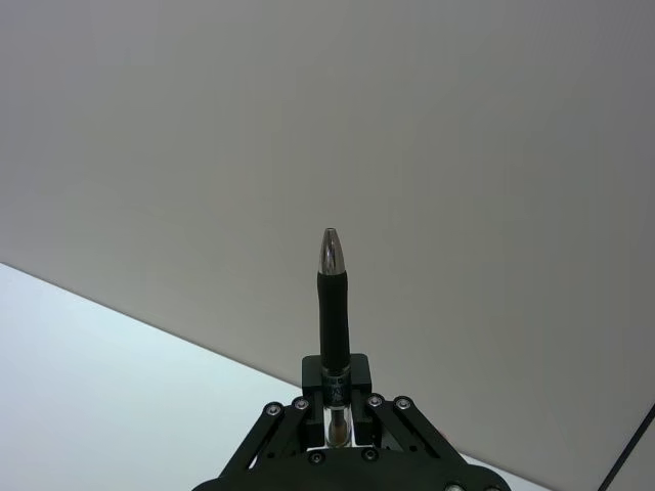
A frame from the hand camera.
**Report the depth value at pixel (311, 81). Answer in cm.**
I'd estimate 26.6 centimeters.

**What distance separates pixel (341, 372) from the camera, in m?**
0.155 meters from the camera.

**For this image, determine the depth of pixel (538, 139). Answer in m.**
Approximately 0.226 meters.

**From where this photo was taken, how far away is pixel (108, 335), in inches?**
Estimated at 18.0 inches.

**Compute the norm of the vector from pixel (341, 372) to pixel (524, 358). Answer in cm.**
roughly 21.3 centimeters

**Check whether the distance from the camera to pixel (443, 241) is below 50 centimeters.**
Yes.

